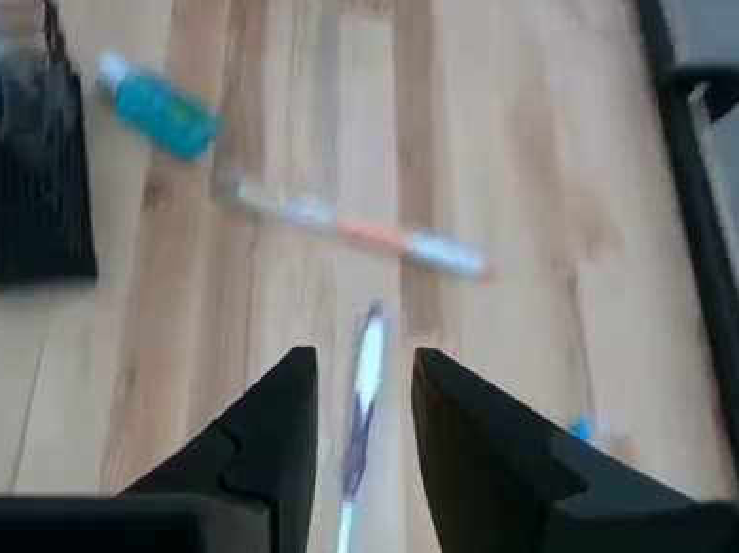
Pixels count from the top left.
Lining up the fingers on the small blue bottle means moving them 0.100 meters left and 0.004 meters up.
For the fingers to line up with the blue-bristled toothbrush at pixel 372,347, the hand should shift 0.030 meters right.
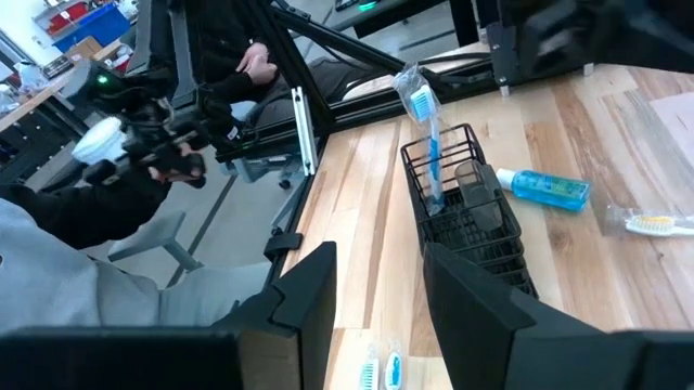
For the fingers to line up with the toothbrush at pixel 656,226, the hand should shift 0.252 meters right.
